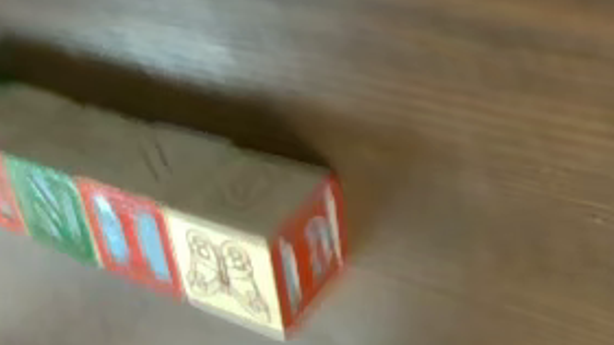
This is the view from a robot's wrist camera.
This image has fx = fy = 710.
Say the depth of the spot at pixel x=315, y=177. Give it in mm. about 175 millimeters
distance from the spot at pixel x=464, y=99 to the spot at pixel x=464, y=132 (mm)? about 8 millimeters
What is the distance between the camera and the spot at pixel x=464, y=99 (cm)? about 14 centimeters
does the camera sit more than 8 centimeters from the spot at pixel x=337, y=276 yes
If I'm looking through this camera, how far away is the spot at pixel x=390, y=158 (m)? about 0.16 meters
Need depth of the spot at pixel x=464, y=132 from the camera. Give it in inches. about 6 inches
